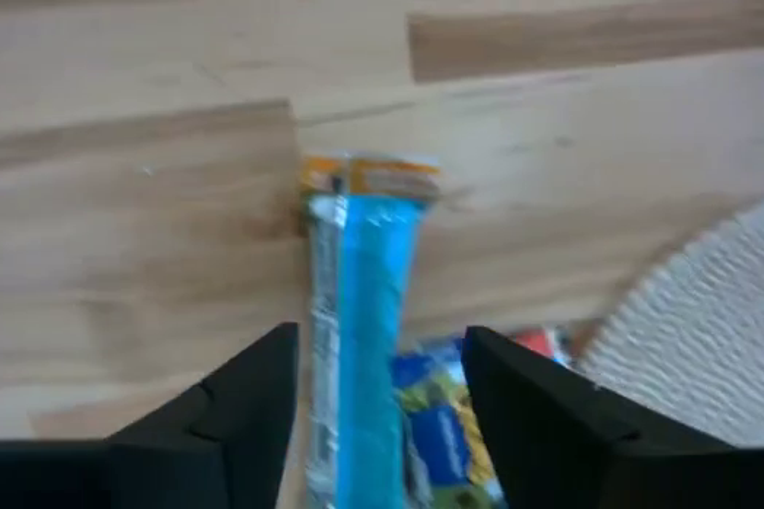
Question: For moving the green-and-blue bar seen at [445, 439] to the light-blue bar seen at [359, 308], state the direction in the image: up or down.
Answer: Up

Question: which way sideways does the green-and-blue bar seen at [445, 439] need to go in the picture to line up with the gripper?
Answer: Left

